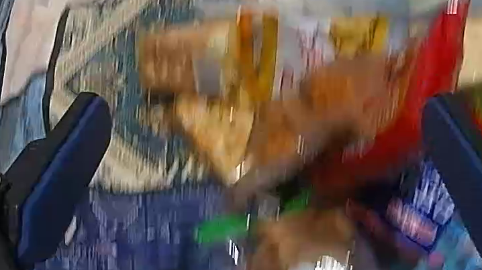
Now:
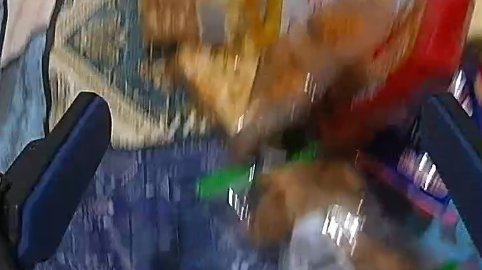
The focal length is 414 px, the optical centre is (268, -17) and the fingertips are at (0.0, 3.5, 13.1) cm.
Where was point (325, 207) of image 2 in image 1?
[316, 258]
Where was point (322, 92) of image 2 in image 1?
[313, 155]
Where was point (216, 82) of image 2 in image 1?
[212, 134]
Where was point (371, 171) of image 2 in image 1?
[361, 220]
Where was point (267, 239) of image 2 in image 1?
out of view
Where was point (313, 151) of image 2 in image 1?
[306, 199]
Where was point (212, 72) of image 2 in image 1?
[208, 123]
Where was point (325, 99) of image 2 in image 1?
[316, 159]
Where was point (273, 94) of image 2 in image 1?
[267, 152]
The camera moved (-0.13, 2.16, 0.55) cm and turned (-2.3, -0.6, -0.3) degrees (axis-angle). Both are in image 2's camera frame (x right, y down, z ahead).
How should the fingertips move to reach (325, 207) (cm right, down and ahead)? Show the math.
In image 1: (316, 258)
Lens distortion: too large to triangulate
Depth ≈ 13.9 cm
Right of the camera ≈ 2.1 cm
Down from the camera ≈ 8.5 cm
From the fingertips = (right, down, depth) - fingertips = (2.1, 8.5, 13.9) - (0.0, 3.5, 13.1) = (2.1, 5.0, 0.8) cm
Would closing now pinch that exact spot? no
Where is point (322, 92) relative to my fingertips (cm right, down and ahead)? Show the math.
In image 1: (313, 155)
Lens distortion: too large to triangulate
Depth ≈ 17.1 cm
Right of the camera ≈ 2.3 cm
Down from the camera ≈ 4.7 cm
From the fingertips = (right, down, depth) - fingertips = (2.3, 4.7, 17.1) - (0.0, 3.5, 13.1) = (2.3, 1.2, 4.0) cm
Would closing now pinch that exact spot? no
